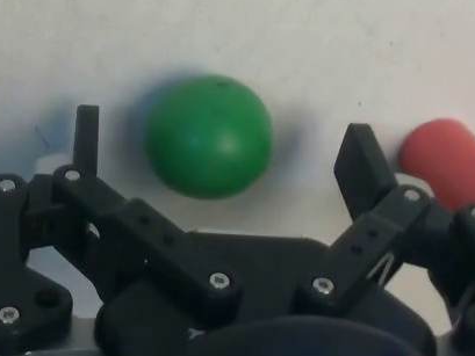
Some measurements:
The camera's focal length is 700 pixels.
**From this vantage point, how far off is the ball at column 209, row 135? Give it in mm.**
226 millimetres.

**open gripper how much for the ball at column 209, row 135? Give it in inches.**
1.7 inches.

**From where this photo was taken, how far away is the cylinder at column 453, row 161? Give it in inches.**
10.2 inches.

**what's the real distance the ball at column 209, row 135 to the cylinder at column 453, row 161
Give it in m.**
0.097 metres.

